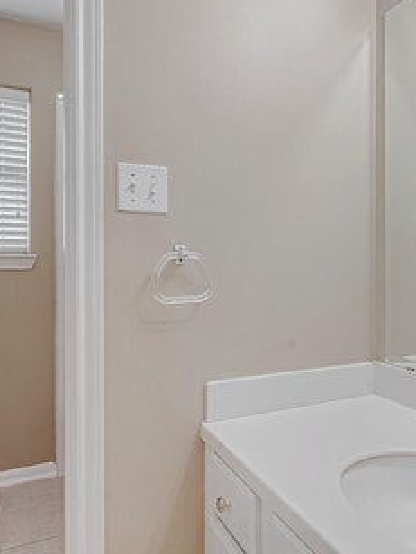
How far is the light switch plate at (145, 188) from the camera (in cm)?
115.5
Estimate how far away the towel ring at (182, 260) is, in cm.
118.4
